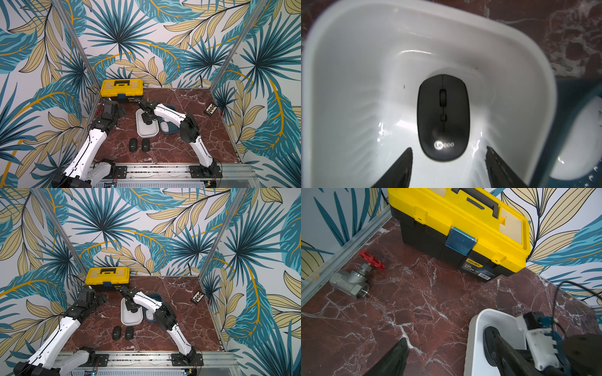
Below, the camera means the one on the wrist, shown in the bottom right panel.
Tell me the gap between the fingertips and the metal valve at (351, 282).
270 millimetres.
